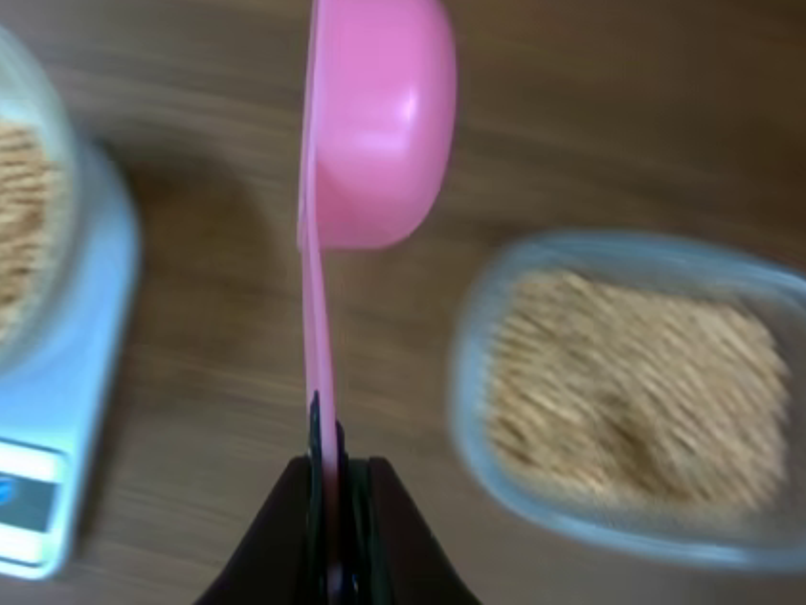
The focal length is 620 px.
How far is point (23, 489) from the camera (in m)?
0.286
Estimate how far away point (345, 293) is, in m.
0.319
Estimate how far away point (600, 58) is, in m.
0.338
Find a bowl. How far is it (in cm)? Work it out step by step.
Pixel: (801, 535)
Opposite edges: (642, 553), (699, 243)
Span in pixels = √((699 − 642)² + (553 − 243)²) = 315 px
True span ≈ 12.2 cm
Distance = focal length × true span ÷ span in pixels = 620 × 12.2 ÷ 315 = 24.0 cm
